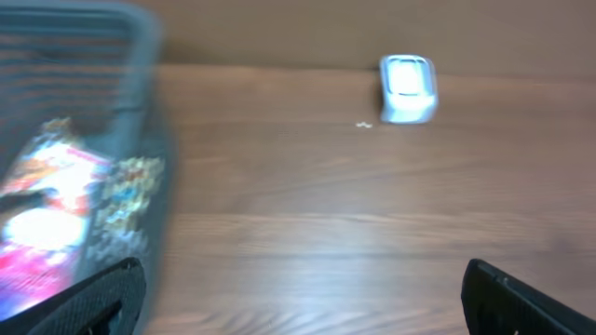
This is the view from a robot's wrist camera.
Relative to the camera, point (101, 65) sits at a depth of 17.6 in.
The nearer to the camera, of point (26, 269) and point (468, 199), is point (26, 269).
The real-world distance between point (115, 221) and point (26, 269) is approximately 4.8 in.
